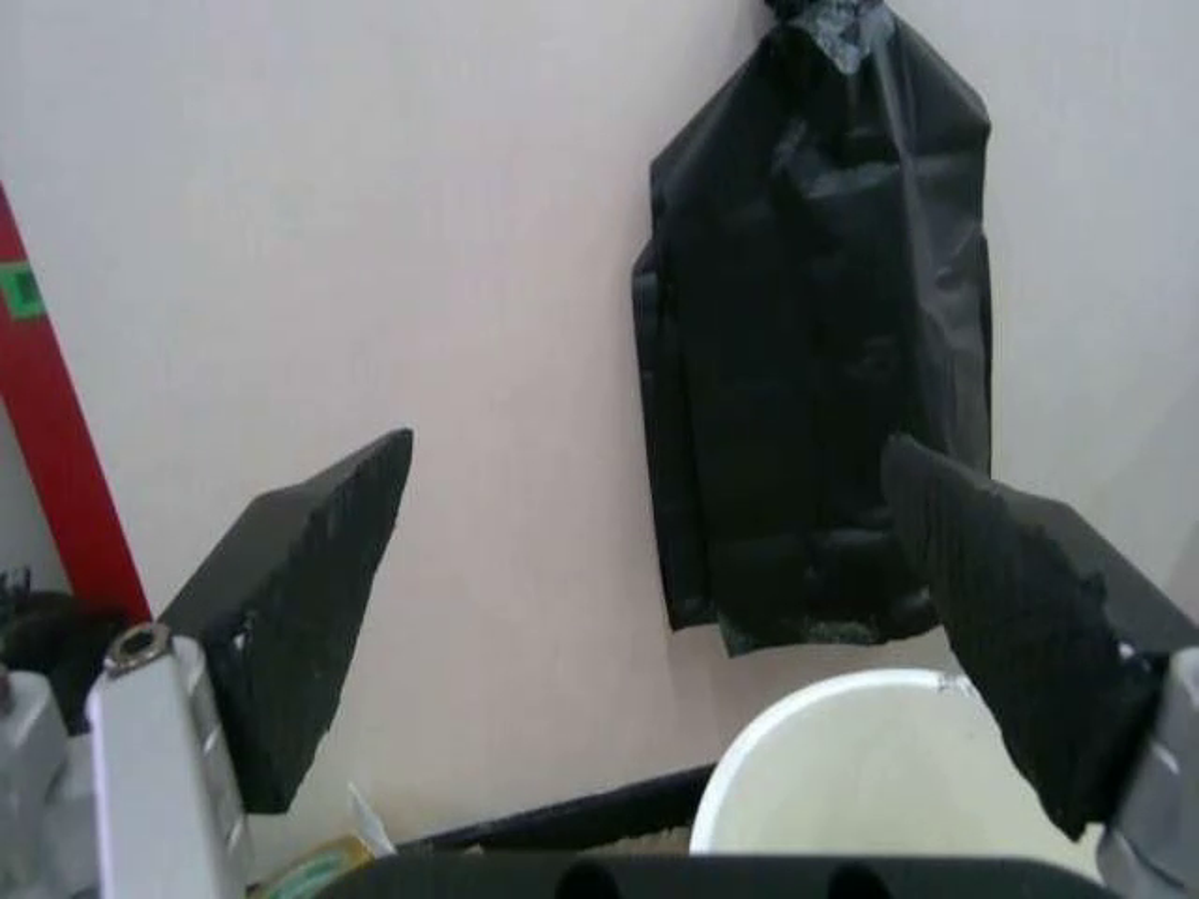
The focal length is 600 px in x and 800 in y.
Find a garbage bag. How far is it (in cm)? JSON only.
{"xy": [814, 272], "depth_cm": 45.7}
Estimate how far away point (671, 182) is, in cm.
45.7
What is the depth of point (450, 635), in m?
0.564
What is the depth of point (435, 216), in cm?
47.2
